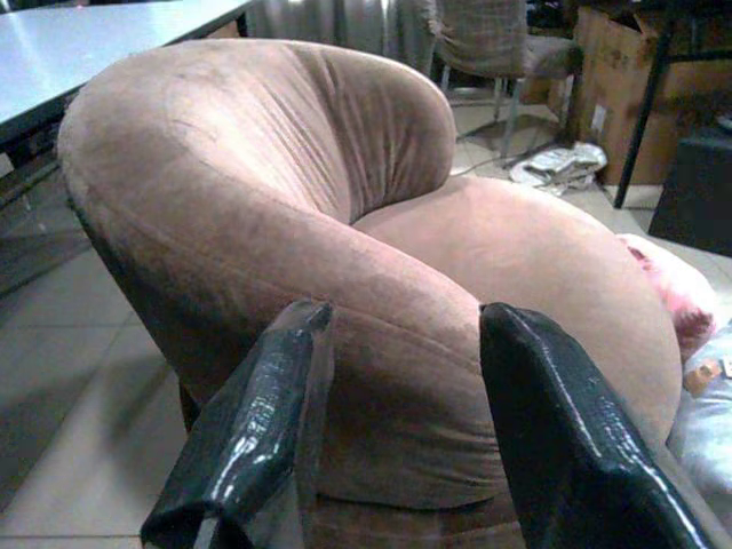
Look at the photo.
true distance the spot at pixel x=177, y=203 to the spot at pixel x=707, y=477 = 0.568 m
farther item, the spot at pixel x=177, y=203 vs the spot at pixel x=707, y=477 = the spot at pixel x=707, y=477
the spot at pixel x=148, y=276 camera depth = 0.332 m
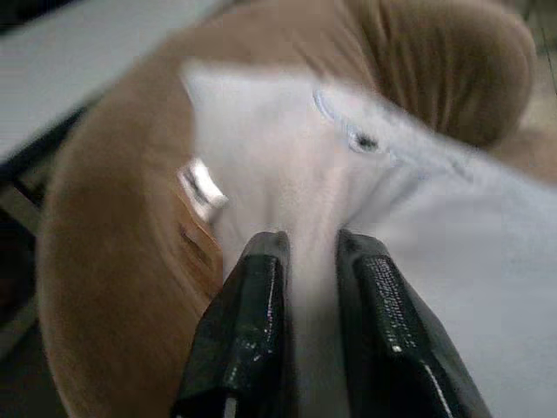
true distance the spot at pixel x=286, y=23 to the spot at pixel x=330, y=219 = 0.431 m
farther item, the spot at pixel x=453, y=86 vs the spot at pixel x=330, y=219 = the spot at pixel x=453, y=86
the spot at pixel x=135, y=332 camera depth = 0.213 m
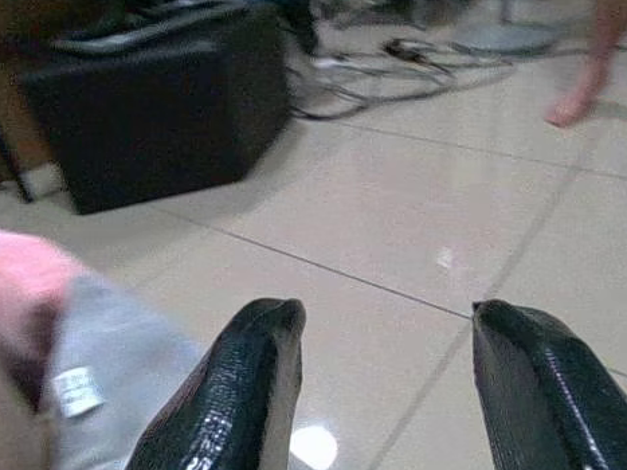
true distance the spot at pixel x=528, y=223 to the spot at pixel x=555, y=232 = 0.050 m
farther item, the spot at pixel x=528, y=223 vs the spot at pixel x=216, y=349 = the spot at pixel x=528, y=223
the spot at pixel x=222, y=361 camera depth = 0.070 m
